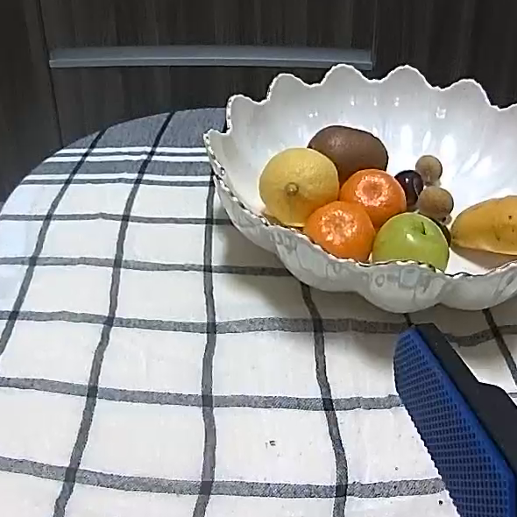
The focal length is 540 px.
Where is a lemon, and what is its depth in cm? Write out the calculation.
Location: (300, 179)
Edges: (273, 155), (315, 208)
Apparent size = √((315 - 273)² + (208 - 155)²) = 68 px
Real size ≈ 4.4 cm
Depth = focal length · real size / apparent size = 540 · 4.4 / 68 = 34.9 cm
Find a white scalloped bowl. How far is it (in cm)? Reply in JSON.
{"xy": [495, 151], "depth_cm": 40.5}
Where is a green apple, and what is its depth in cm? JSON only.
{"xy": [407, 238], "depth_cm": 29.2}
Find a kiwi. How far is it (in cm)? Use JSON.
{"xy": [350, 147], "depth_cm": 37.9}
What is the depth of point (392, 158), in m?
0.448
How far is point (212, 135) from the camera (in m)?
0.376
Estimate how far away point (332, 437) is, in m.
0.238
